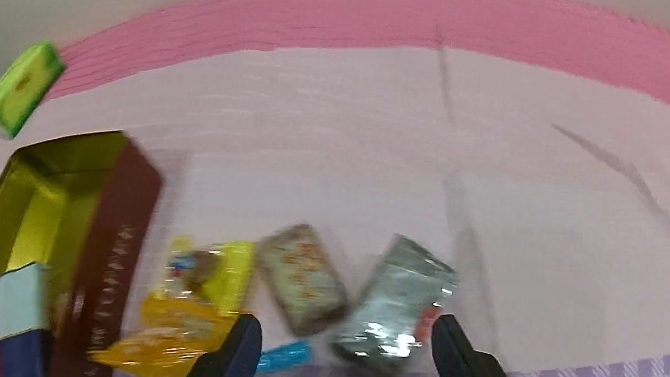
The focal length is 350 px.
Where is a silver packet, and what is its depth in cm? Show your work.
Location: (393, 299)
Edges: (360, 364), (431, 253)
Span in pixels = √((431 − 360)² + (364 − 253)²) = 132 px
True span ≈ 5.9 cm
Distance = focal length × true span / span in pixels = 350 × 5.9 / 132 = 15.6 cm
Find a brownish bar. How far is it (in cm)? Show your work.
Location: (303, 276)
Edges: (276, 232), (327, 327)
Span in pixels = √((327 − 276)² + (327 − 232)²) = 108 px
True span ≈ 5.3 cm
Distance = focal length × true span / span in pixels = 350 × 5.3 / 108 = 17.2 cm
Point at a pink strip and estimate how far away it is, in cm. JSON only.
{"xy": [404, 16], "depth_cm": 28.9}
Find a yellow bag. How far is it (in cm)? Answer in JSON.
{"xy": [189, 307], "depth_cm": 16.3}
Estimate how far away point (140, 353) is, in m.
0.137
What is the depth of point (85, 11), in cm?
33.2
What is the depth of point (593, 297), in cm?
16.4
